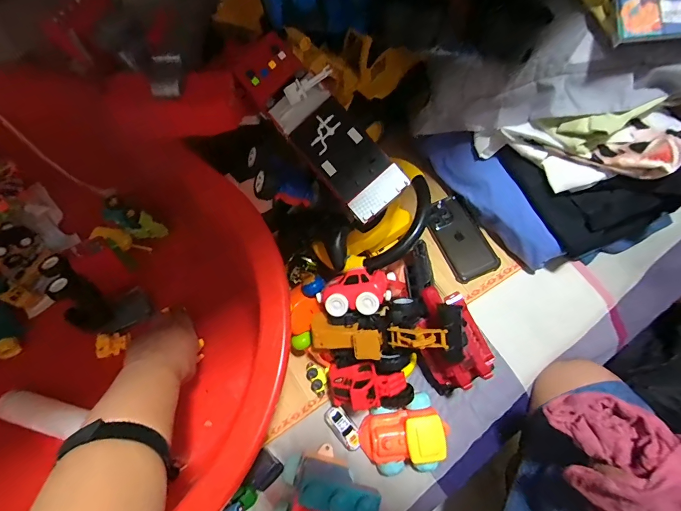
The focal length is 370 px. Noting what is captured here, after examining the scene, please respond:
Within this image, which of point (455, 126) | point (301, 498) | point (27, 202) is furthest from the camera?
point (27, 202)

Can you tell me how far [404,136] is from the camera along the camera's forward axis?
2.095ft

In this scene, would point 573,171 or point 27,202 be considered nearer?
point 573,171

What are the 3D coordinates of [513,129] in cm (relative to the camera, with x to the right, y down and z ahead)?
(24.5, -17.8, 52.6)

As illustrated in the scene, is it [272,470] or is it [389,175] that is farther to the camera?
[272,470]

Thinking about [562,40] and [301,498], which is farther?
[562,40]

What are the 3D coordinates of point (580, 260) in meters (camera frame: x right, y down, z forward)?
(0.386, 0.008, 0.597)

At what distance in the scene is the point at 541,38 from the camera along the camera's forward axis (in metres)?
0.472

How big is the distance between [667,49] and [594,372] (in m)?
0.422

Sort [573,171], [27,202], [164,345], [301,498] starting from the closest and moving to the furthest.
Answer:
[301,498] < [164,345] < [573,171] < [27,202]

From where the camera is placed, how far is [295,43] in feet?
1.656

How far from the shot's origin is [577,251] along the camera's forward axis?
0.585 metres

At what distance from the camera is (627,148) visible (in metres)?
0.487

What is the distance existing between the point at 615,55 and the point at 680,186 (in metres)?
0.206

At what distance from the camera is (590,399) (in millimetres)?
424

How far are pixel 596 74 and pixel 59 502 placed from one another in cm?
68.6

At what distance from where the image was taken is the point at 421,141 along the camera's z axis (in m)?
0.627

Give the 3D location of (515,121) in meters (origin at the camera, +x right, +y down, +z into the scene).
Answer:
(0.249, -0.190, 0.527)

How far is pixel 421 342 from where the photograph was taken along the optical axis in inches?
17.80

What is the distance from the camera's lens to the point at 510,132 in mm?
529

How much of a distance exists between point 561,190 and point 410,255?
22.8 centimetres

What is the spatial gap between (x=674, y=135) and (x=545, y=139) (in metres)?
0.145

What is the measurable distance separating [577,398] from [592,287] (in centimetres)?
23.4
